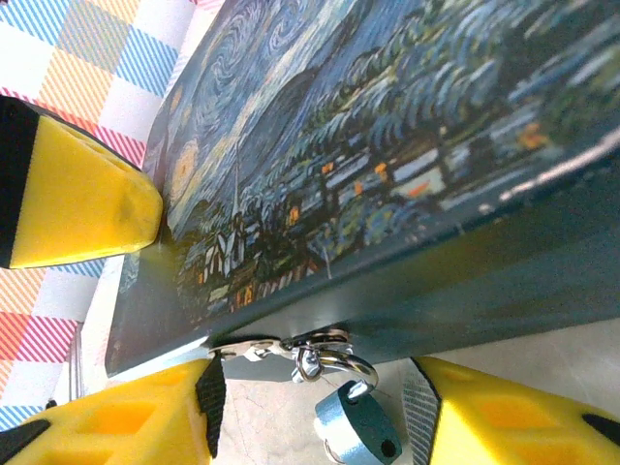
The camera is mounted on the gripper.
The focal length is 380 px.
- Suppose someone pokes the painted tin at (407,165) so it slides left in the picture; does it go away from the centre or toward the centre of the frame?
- toward the centre
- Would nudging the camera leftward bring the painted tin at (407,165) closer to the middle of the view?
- no
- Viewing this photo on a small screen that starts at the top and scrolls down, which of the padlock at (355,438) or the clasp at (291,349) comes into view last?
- the padlock
